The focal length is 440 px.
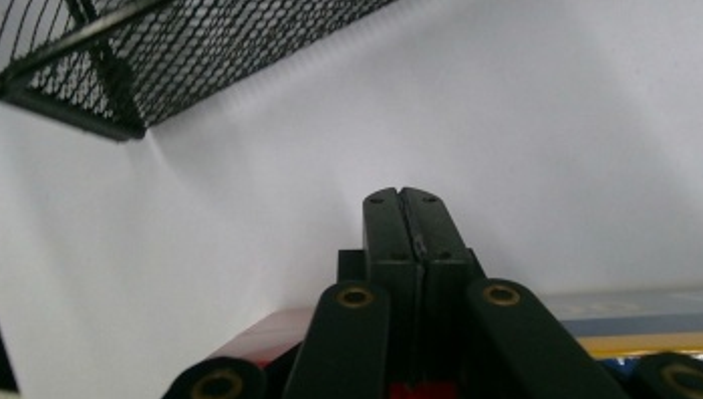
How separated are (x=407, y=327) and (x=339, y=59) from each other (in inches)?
3.96

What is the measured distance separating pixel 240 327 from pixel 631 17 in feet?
0.532

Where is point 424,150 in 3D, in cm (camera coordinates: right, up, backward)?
(2.4, 1.6, -14.1)

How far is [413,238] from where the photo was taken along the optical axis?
0.084 m

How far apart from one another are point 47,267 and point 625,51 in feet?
0.674

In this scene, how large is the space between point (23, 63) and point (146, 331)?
9.2cm

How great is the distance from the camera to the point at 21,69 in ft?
0.286

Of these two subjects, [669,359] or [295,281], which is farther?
[295,281]

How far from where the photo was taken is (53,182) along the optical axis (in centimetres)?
15.4

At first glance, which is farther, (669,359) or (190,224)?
(190,224)

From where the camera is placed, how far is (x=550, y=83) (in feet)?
0.457

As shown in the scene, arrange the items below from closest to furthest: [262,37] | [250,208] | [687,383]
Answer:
[687,383] < [262,37] < [250,208]

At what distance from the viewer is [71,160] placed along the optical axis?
0.154 m

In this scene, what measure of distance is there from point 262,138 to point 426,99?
5.6cm

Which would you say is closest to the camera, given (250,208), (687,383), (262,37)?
(687,383)

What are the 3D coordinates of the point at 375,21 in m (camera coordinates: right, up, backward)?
(0.008, 0.060, -0.147)

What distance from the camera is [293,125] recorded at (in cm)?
14.7

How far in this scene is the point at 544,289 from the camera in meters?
0.134

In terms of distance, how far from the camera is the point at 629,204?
0.133 metres

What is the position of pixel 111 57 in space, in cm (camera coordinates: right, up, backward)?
(-5.5, 3.2, -10.0)

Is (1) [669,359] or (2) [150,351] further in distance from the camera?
(2) [150,351]

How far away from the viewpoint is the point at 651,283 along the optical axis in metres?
0.131
